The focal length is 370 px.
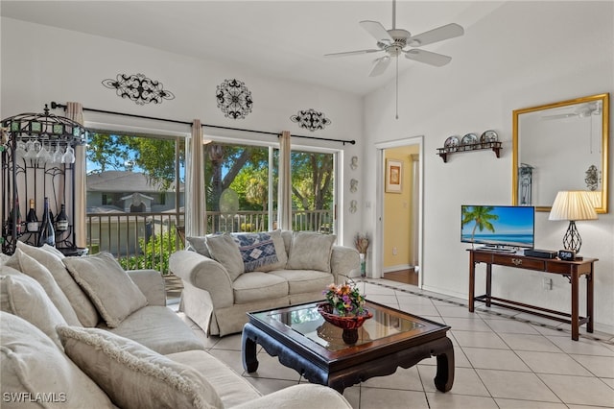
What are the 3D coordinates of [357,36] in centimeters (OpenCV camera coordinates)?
(58, -193, 424)

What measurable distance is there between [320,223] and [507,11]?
3.55 m

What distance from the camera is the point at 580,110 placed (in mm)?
3588

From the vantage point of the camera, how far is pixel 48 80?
3.50 meters

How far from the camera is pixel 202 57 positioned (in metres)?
4.33

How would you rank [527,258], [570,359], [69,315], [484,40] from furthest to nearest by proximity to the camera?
[484,40]
[527,258]
[570,359]
[69,315]

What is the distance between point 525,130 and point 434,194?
4.41 feet

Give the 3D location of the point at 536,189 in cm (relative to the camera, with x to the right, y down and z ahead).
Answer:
(244, -16, 391)

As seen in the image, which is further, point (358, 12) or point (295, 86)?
point (295, 86)

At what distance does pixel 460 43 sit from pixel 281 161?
269 cm

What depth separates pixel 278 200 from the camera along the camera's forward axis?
5.05 metres

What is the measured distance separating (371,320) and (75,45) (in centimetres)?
376

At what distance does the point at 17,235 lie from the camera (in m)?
3.16

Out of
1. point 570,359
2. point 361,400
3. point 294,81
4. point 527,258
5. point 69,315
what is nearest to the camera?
point 69,315

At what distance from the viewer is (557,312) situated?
3.55m

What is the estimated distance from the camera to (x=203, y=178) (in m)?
4.34

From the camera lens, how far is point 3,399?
654 millimetres

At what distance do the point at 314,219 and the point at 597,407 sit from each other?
12.9 ft

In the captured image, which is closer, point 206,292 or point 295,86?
point 206,292

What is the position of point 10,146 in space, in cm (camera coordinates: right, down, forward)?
(-254, -50, 314)

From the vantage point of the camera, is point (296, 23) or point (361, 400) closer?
point (361, 400)

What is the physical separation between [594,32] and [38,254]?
4847 mm

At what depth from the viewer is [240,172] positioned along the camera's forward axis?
191 inches
